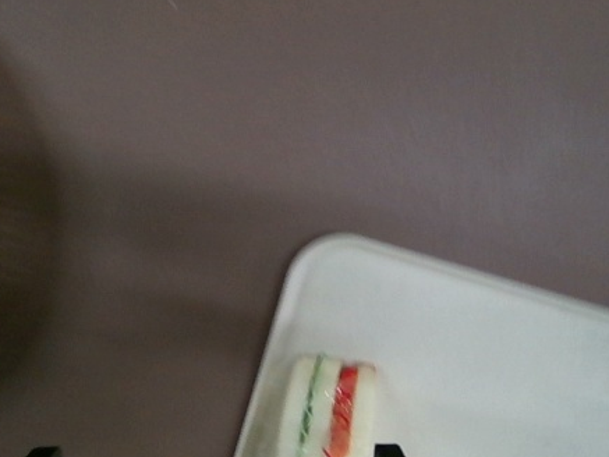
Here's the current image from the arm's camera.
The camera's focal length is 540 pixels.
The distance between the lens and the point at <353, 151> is 0.32 m.
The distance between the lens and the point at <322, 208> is 0.32 m.
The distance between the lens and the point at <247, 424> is 0.33 m.
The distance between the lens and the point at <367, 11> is 0.31 m.
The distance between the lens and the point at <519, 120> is 0.31 m.
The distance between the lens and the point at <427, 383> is 0.33 m.
